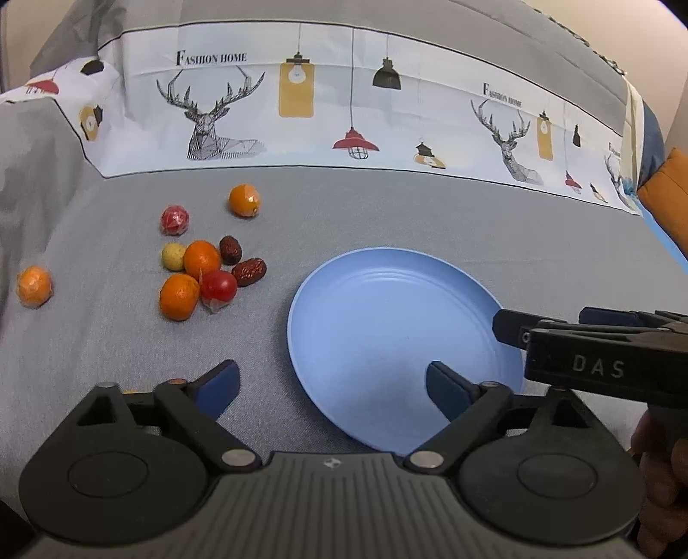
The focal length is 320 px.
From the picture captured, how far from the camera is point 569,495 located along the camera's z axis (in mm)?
39

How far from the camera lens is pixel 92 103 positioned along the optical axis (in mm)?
319

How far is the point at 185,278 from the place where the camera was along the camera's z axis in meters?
0.234

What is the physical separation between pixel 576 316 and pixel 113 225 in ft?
1.881

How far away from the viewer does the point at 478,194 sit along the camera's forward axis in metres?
0.484

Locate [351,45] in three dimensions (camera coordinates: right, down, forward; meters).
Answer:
(0.030, -0.439, 0.460)

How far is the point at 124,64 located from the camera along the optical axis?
36.4cm

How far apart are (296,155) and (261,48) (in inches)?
8.86

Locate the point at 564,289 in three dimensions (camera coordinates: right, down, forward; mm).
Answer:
(310, 3, 352)

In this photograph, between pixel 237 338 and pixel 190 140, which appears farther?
pixel 190 140

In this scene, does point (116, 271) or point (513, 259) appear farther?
point (513, 259)

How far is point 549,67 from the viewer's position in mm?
537

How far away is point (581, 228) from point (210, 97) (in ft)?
2.439

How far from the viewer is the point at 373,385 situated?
0.749 ft

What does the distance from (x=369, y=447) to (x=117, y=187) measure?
0.438 meters

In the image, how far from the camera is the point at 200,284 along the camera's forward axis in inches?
9.82

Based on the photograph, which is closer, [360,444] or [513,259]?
[360,444]
